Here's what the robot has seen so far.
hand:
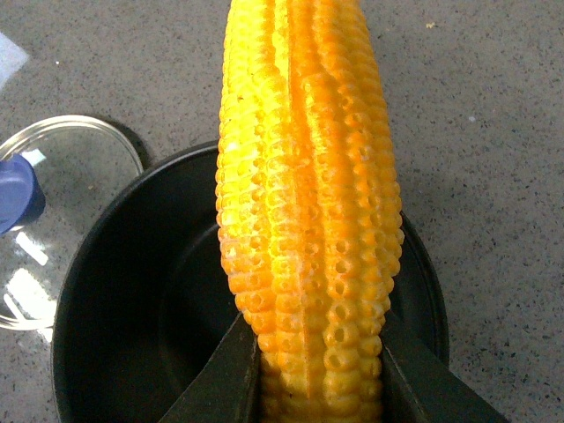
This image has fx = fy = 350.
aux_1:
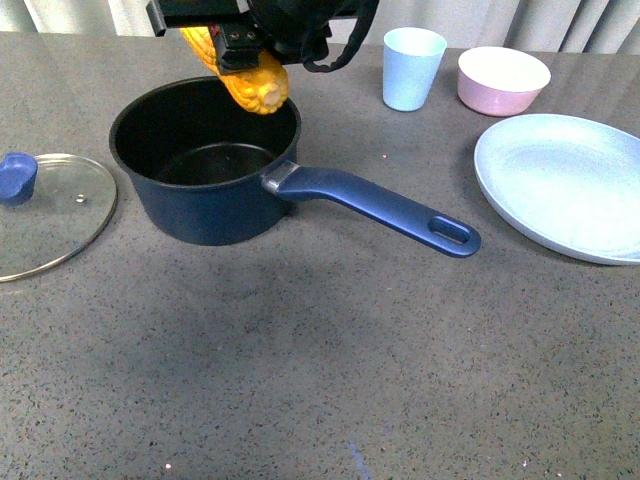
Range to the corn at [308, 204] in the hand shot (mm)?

About 73 mm.

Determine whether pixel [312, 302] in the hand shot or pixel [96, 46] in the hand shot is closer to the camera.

The closer one is pixel [312, 302] in the hand shot.

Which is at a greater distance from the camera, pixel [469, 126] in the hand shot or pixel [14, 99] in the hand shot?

Pixel [14, 99] in the hand shot sits farther back.

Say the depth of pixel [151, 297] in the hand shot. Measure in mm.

I'd say 210 mm.

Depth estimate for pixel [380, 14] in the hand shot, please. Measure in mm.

I'd estimate 268 mm.

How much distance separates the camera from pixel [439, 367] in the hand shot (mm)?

The camera is 67 mm from pixel [439, 367] in the hand shot.

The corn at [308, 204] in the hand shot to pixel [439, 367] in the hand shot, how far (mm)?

That's roughly 41 mm.

